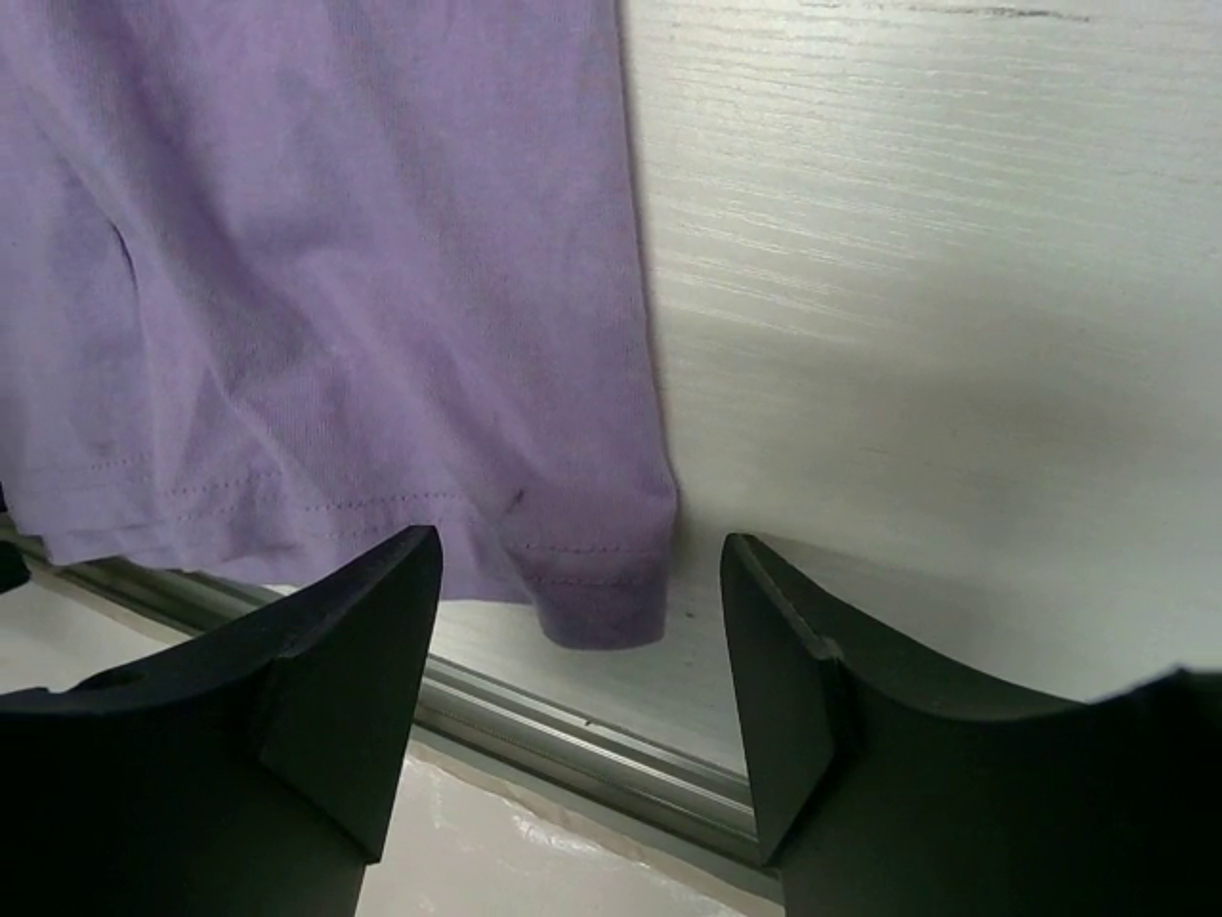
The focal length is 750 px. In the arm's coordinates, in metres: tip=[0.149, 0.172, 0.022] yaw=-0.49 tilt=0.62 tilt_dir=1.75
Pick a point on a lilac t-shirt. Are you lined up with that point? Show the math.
Lilac t-shirt: pixel (325, 310)
Going straight down, the gripper lands at: (600, 532)
Error right in the picture ≈ -0.066 m
Error up in the picture ≈ 0.042 m
Picture right, in the arm's axes = (cos(yaw), sin(yaw)) = (cos(-0.49), sin(-0.49)) = (0.882, -0.471)
Picture up, in the arm's axes = (-sin(yaw), cos(yaw)) = (0.471, 0.882)
Move = error right * picture right + error up * picture up = -0.066 * (0.882, -0.471) + 0.042 * (0.471, 0.882) = (-0.038, 0.068) m
New position = tip + move = (0.149, 0.172) + (-0.038, 0.068) = (0.111, 0.240) m
Distance to move = sqrt((-0.038)^2 + 0.068^2) = 0.078 m
Lined up (within 0.02 m)? 0.078 >= 0.02, so no
